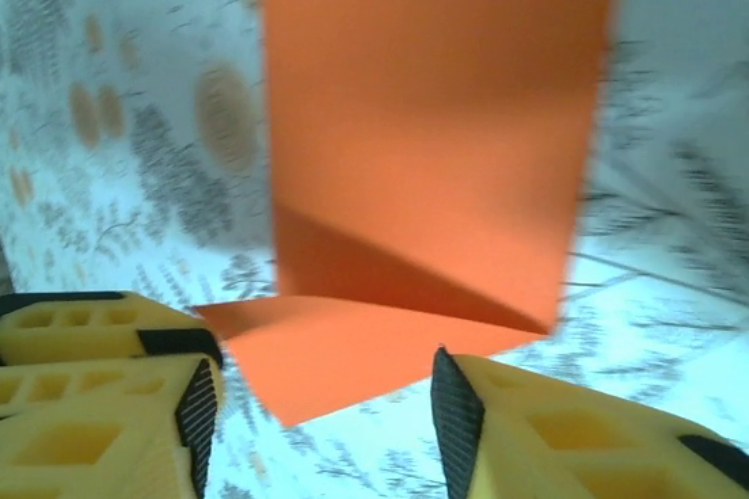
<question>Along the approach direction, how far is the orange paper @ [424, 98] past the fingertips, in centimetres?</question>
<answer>About 5.7 cm.</answer>
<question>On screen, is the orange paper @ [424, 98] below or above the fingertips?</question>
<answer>In the shot, the orange paper @ [424, 98] is above the fingertips.</answer>
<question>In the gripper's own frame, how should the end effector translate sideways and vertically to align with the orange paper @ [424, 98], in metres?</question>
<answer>Go 0.025 m to the right and 0.034 m up.</answer>
